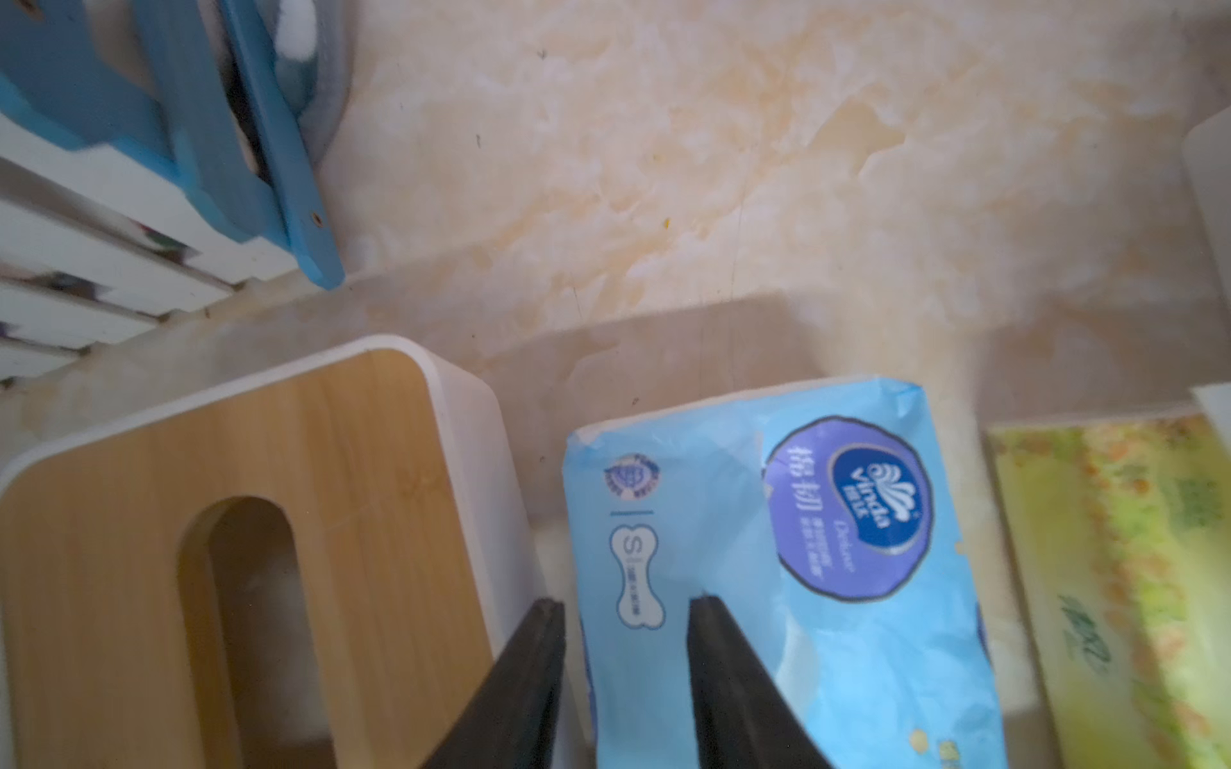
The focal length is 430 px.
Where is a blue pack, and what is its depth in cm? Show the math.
Position in the image: (776, 500)
Edge pixels: (580, 614), (969, 568)
Span in the image = sqrt((969 - 580)^2 + (614 - 568)^2) = 392 px
Actual span ≈ 10.4 cm
Distance from the camera = focal length * actual span / span in the image = 430 * 10.4 / 392 = 11.4 cm
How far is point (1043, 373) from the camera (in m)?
0.175
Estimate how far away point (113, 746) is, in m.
0.103
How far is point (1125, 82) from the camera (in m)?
0.194
